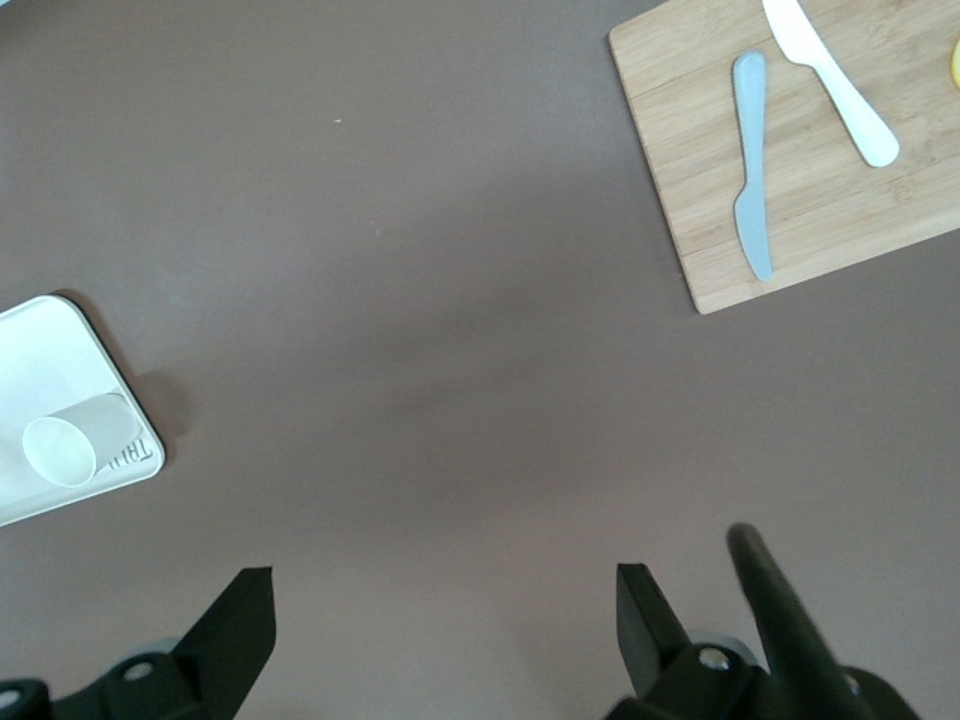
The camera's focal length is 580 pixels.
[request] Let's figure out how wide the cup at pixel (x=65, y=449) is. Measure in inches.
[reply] 2.7
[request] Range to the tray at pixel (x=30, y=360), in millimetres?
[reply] 623
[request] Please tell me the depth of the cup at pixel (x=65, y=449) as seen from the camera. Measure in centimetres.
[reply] 56.2
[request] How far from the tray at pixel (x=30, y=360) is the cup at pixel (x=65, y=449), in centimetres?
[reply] 13.4
